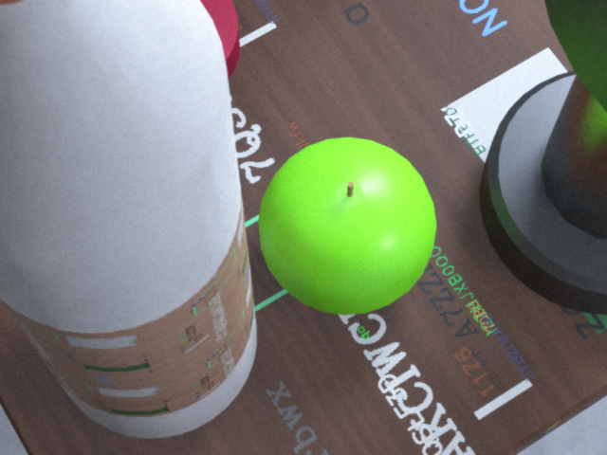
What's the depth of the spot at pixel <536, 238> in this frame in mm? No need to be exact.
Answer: Roughly 518 millimetres.
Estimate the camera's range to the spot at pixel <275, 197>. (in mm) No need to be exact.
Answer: Its depth is about 502 millimetres.
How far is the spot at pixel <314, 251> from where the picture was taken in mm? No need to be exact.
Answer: The spot at pixel <314, 251> sits about 488 millimetres away.
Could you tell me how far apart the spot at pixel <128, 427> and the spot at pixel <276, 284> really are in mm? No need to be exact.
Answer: Looks like 92 millimetres.
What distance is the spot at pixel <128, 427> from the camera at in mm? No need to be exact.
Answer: 504 millimetres, roughly.
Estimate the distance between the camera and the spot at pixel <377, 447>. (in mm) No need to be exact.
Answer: It's roughly 521 millimetres from the lens.
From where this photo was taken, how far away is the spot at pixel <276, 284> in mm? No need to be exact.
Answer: Approximately 547 millimetres.
